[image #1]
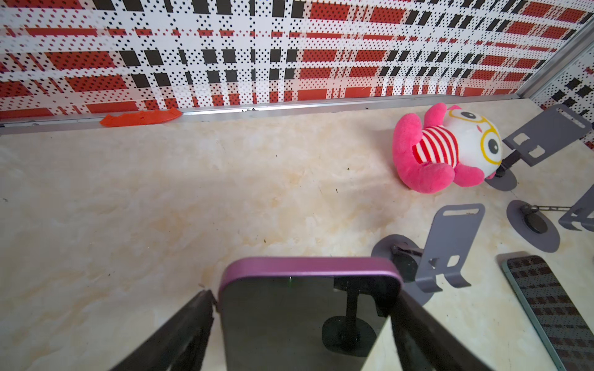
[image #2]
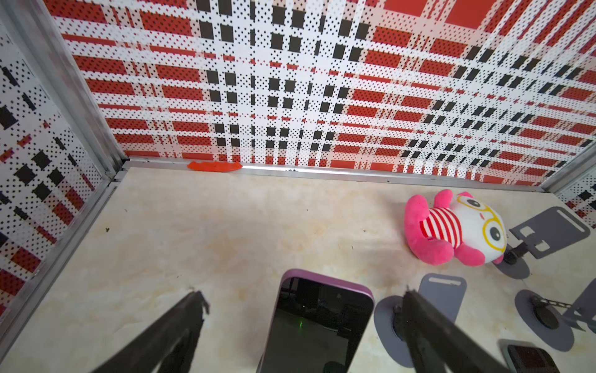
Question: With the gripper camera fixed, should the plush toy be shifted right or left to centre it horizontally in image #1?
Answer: left

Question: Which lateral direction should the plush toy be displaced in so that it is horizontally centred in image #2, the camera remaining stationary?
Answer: left

